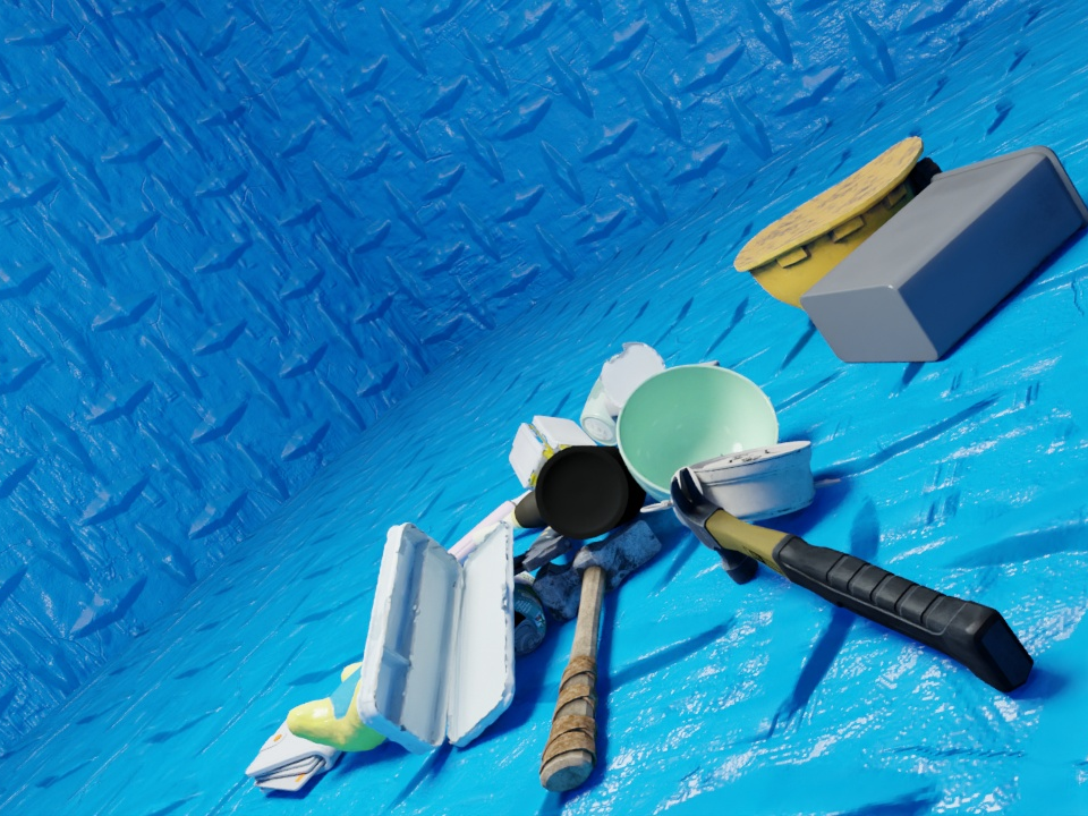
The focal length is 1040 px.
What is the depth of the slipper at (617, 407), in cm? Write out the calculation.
Opposite edges: (613, 417), (716, 360)
True size parallel to the image plane ≈ 14.3 cm
Size in pixels = √((716 - 613)² + (417 - 360)²) = 118 px
Distance from the camera = focal length · true size / size in pixels = 1040 · 14.3 / 118 = 126.0 cm
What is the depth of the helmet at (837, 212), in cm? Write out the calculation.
Opposite edges: (764, 288), (920, 137)
True size parallel to the image plane ≈ 25.7 cm
Size in pixels = √((920 - 764)² + (288 - 137)²) = 217 px
Distance from the camera = focal length · true size / size in pixels = 1040 · 25.7 / 217 = 123.2 cm
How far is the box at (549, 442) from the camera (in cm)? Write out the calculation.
Opposite edges: (511, 466), (576, 422)
True size parallel to the image plane ≈ 10.8 cm
Size in pixels = √((576 - 511)² + (466 - 422)²) = 78 px
Distance from the camera = focal length · true size / size in pixels = 1040 · 10.8 / 78 = 144.0 cm
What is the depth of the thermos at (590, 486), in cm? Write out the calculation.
Opposite edges: (534, 492), (645, 492)
True size parallel to the image plane ≈ 11.2 cm
Size in pixels = 645 - 534 = 111 px
Distance from the camera = focal length · true size / size in pixels = 1040 · 11.2 / 111 = 104.9 cm
